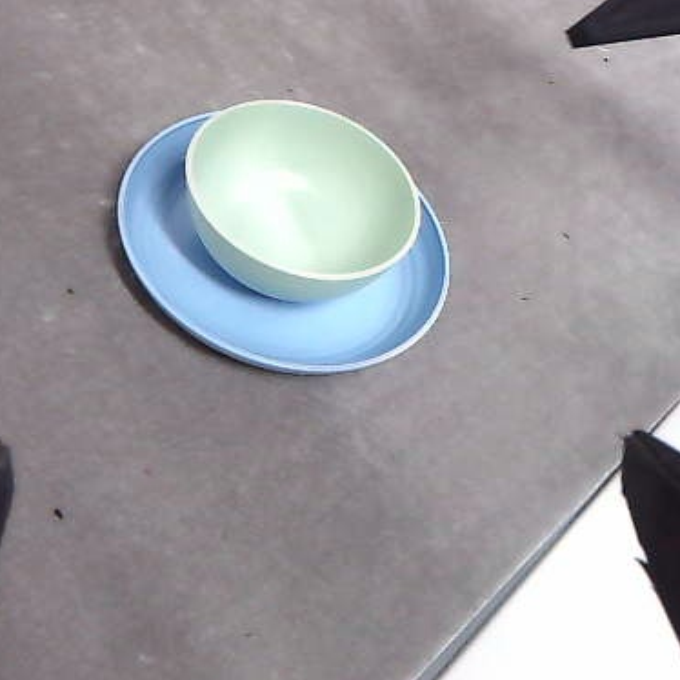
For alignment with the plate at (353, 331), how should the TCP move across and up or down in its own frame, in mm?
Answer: right: 18 mm and down: 132 mm
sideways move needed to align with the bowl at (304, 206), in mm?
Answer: left: 12 mm
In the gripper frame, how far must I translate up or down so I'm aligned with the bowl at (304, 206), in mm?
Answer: down: 81 mm
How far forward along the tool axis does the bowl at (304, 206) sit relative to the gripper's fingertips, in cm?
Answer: 40.3 cm
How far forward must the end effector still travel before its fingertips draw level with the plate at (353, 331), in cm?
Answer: 32.3 cm
